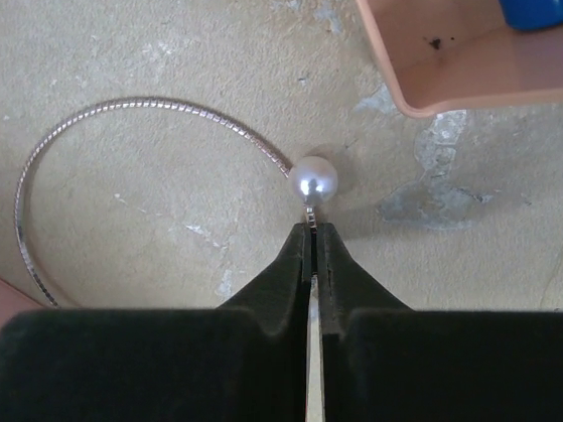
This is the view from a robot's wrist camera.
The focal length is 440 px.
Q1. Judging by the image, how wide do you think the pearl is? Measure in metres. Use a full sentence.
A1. A gripper closing on the pearl needs an opening of about 0.015 m.

